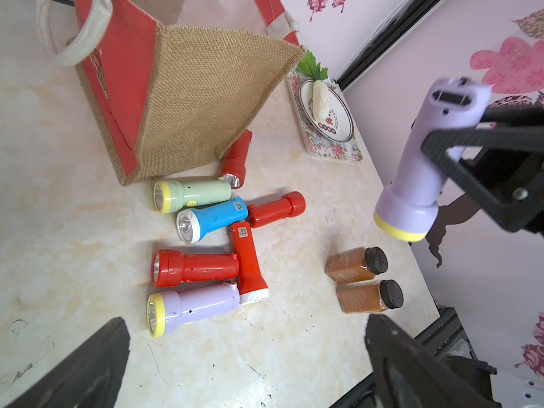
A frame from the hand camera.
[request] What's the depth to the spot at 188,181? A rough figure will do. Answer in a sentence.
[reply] It's roughly 41 cm from the lens.
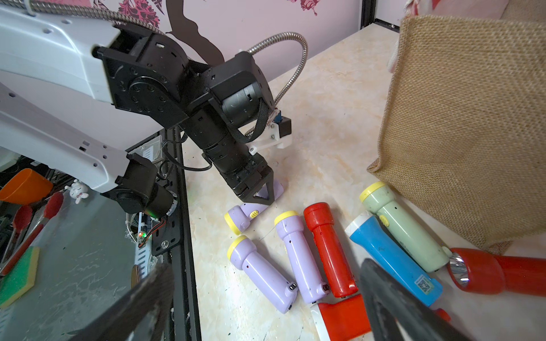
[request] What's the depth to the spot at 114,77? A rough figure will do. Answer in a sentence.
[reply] It's roughly 19 cm from the lens.
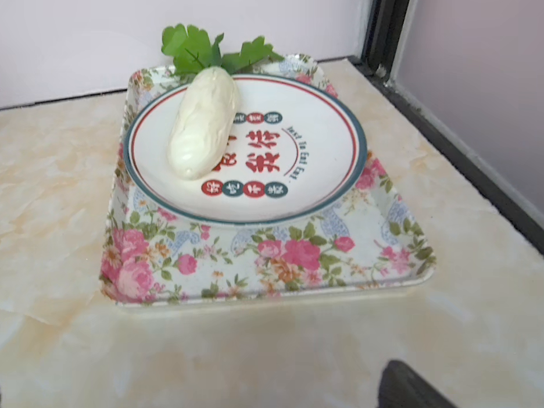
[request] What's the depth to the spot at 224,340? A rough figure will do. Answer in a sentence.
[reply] It's roughly 24 cm from the lens.
